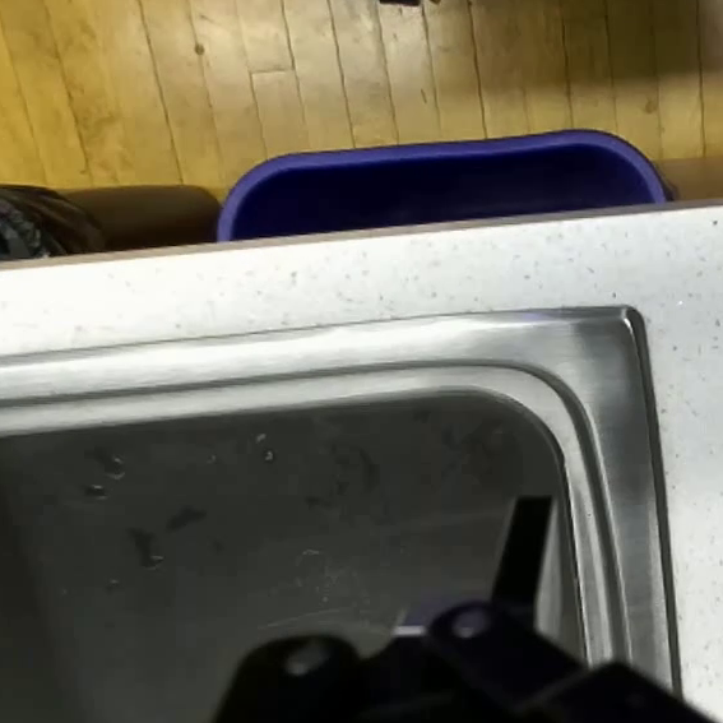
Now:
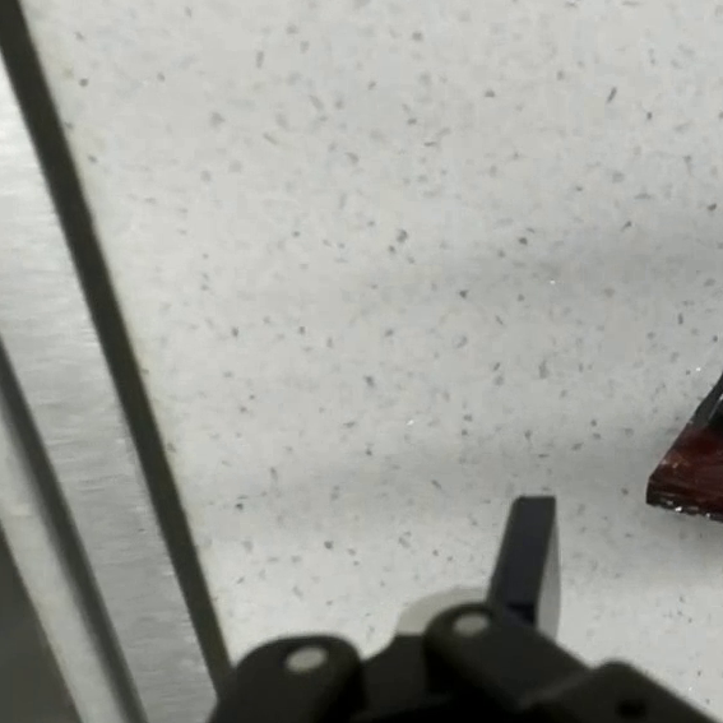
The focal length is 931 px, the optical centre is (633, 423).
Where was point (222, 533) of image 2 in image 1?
[695, 660]
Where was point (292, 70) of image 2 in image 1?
out of view
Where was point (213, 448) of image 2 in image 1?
[700, 617]
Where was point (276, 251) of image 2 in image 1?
out of view
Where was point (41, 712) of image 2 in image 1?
out of view
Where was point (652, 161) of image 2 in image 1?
out of view
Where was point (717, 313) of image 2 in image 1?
out of view
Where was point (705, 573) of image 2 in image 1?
out of view
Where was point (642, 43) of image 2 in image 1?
out of view
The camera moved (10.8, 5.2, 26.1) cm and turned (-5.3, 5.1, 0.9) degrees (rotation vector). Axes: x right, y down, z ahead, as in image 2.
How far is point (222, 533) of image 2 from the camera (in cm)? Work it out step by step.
In image 1: (695, 660)
Lens distortion: small
Without the rotation = (695, 660) rotated by (5.3, -5.1, -0.9) degrees = (615, 569)
Parallax in x = 615 - 222 = 393 px
Pixels from centre = 615 - 633 = -18 px
Depth = (focal length · move right - pixels from centre · move ahead) / parallax = (931 · 10.8 - (-18) · 26.1) / 393 = (10054.8 - (-469.8)) / 393 = 10524.6 / 393 = 26.8 cm
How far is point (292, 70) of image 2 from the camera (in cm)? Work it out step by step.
In image 1: out of view, so can't triangulate
Estimated depth ≈ 22.2 cm
